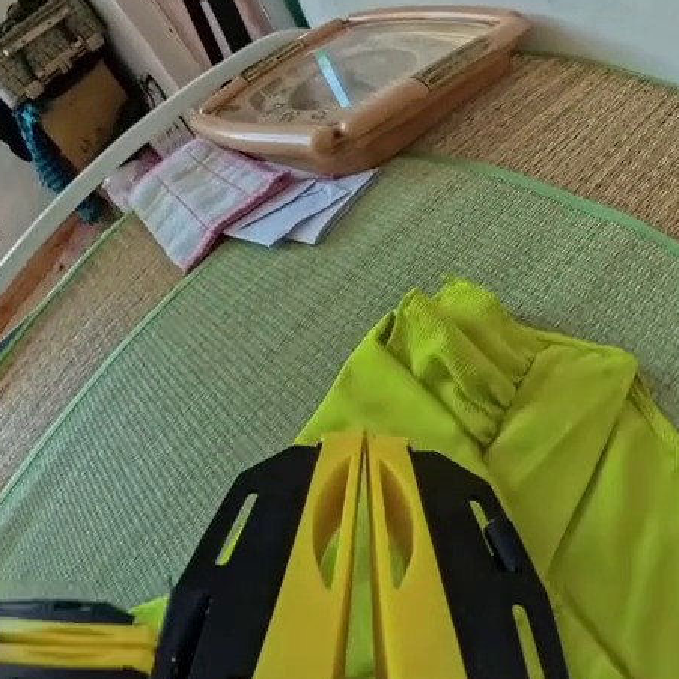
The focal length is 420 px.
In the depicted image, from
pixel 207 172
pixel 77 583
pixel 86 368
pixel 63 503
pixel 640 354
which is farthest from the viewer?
pixel 207 172

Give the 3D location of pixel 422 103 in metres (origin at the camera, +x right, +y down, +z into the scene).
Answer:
(0.080, -0.247, 0.405)

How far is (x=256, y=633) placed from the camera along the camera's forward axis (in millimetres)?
57

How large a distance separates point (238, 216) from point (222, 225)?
2.1 cm

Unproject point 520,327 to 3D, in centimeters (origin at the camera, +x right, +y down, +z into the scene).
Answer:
(11.3, -1.1, 25.3)

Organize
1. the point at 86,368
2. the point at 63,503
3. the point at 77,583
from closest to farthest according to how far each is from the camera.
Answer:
the point at 77,583, the point at 63,503, the point at 86,368

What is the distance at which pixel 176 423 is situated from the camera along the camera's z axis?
0.350 meters

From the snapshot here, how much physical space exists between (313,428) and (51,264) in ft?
9.428

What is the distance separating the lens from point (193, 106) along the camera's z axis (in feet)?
2.189

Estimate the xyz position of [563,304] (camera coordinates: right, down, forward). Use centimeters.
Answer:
(15.2, -3.0, 26.8)

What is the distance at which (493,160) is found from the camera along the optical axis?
388 mm

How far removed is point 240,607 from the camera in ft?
0.204

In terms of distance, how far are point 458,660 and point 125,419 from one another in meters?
0.404

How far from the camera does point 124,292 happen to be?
52.7cm

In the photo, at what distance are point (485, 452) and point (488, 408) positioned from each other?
0.082ft

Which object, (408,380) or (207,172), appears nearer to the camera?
(408,380)

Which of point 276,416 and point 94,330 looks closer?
point 276,416

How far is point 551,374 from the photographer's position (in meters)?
0.229

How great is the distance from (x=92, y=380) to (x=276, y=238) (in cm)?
26.3

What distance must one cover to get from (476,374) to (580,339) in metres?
0.085

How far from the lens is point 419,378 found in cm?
24.9

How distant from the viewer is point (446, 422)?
0.231m

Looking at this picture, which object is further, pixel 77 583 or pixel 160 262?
pixel 160 262
